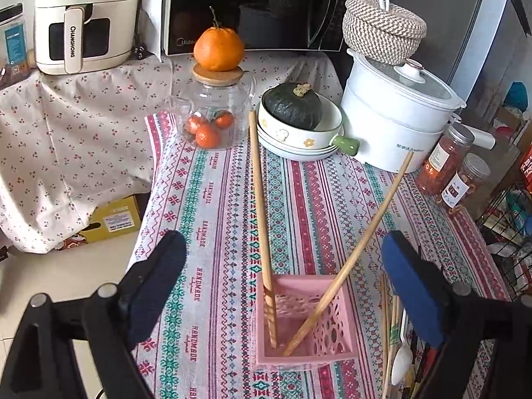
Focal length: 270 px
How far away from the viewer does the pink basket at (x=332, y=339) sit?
19.6 cm
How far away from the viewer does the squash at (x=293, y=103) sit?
43.5 cm
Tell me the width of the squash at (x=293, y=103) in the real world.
10.1 cm
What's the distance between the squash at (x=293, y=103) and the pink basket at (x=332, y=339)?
34.6 cm
